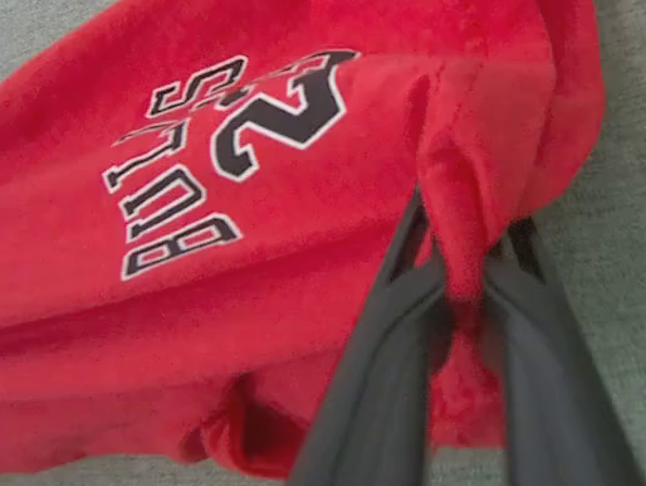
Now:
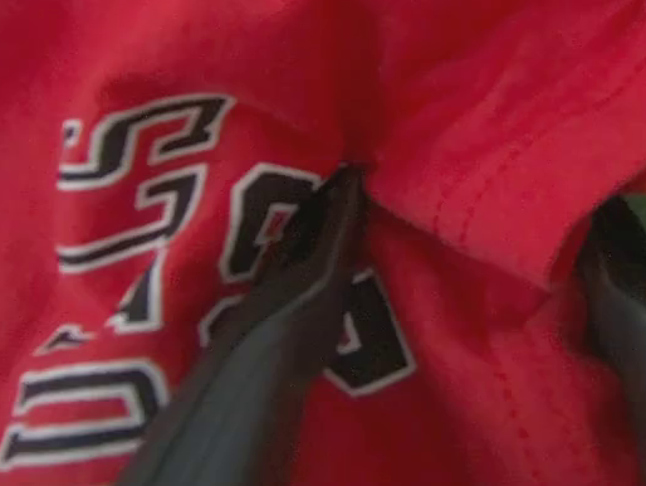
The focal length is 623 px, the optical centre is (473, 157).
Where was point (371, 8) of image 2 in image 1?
[255, 13]
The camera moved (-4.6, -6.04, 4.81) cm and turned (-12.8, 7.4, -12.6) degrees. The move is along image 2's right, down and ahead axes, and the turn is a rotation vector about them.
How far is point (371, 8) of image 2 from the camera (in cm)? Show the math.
Match in image 1: (255, 13)
Lens distortion: small
Corrected for the turn = (255, 13) rotated by (12.8, -7.4, 12.6) degrees = (194, -219)
Shift in y = -219 - 8 = -227 px
Pixels from centre = -219 - 157 = -376 px
Depth = (focal length * move down - pixels from centre * move ahead) / shift = (623 * (-6.04) - (-376) * 4.81) / (-227) = (-3762.92 - (-1808.56)) / (-227) = -1954.36 / (-227) = 8.6 cm
